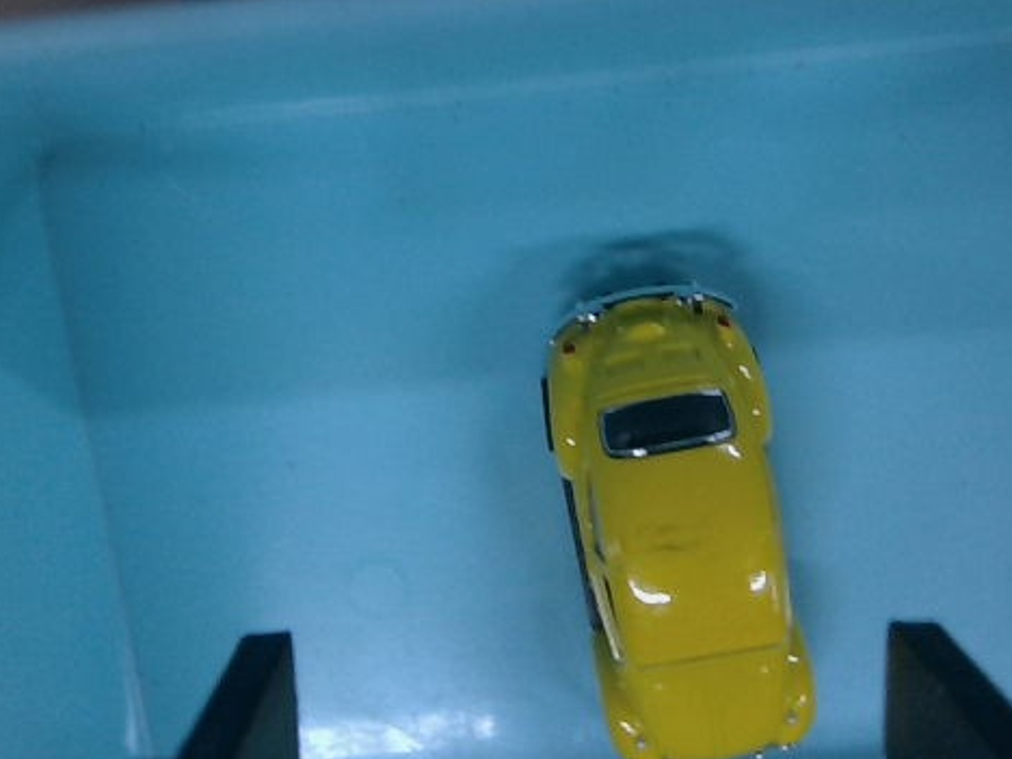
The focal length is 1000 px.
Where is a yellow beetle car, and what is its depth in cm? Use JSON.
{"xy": [675, 526], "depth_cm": 19.9}
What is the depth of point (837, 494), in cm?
23.1
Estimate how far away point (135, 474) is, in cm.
23.4
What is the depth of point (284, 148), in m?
0.221
